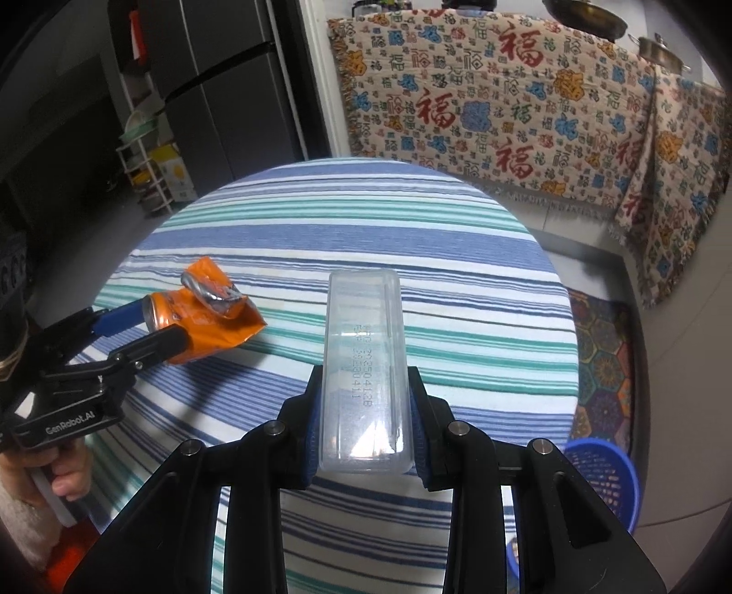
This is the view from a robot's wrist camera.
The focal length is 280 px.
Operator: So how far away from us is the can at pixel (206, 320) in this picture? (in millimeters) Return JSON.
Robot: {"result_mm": 159}
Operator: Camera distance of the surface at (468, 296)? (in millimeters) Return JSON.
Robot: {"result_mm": 236}
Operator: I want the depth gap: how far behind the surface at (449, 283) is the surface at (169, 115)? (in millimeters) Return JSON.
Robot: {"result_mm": 712}
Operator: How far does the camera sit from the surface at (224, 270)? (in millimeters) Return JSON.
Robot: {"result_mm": 303}
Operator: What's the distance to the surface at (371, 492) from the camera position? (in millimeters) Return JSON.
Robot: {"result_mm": 144}
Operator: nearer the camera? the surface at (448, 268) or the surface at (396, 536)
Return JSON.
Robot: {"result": "surface at (396, 536)"}
